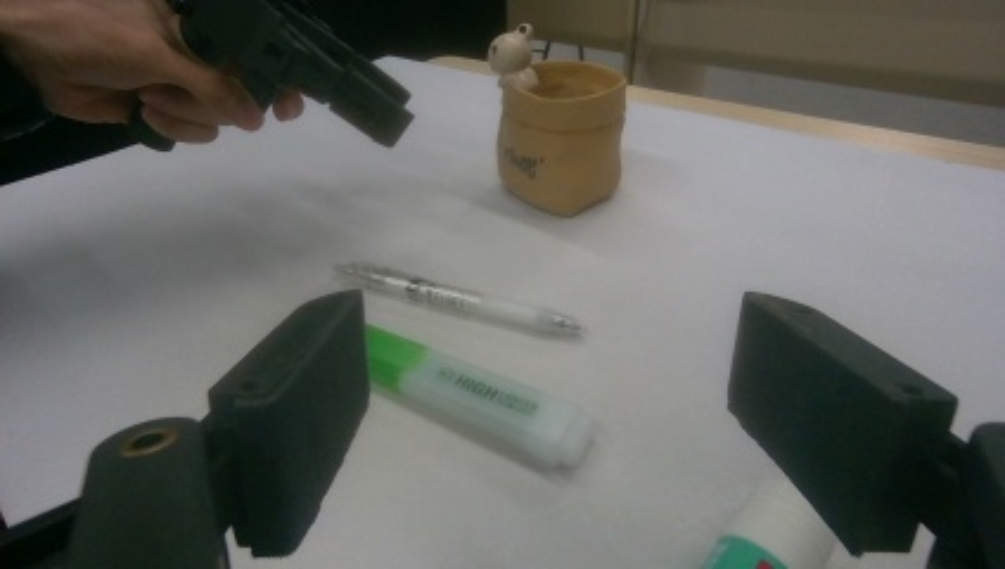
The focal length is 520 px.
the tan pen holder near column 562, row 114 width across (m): 0.077
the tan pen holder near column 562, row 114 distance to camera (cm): 28.9
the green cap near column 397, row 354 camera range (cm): 22.7
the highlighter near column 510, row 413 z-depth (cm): 20.0
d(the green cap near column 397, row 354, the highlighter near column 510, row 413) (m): 0.060
